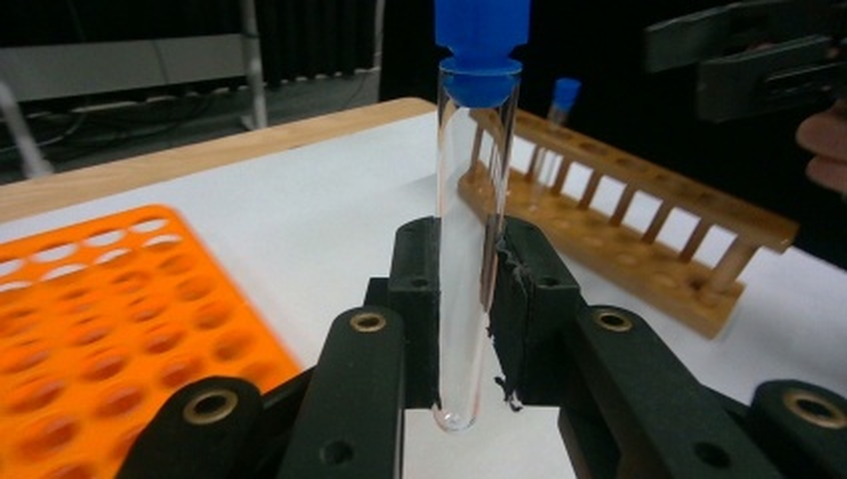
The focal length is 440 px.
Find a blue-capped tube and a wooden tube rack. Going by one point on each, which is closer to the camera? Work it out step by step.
Blue-capped tube: at (480, 24), depth ~ 6.4 cm
Wooden tube rack: at (690, 288), depth ~ 32.1 cm
Compare the depths: 6.4 < 32.1
Answer: blue-capped tube
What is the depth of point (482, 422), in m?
0.231
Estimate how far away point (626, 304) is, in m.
0.319
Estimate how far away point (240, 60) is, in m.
1.649
